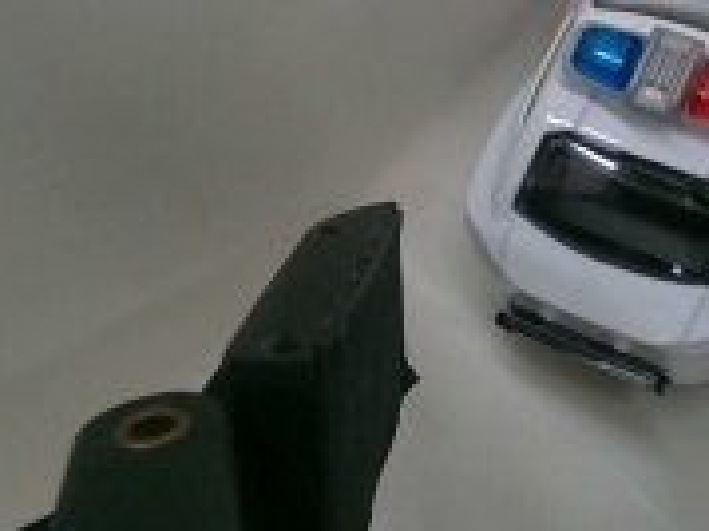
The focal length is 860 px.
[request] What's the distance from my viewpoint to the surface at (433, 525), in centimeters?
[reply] 12
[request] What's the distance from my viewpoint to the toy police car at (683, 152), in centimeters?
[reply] 10
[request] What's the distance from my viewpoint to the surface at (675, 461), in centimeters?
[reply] 11
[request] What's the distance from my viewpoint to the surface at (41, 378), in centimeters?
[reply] 12
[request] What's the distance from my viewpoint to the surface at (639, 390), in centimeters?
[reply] 12
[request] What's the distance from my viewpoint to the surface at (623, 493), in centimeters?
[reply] 12
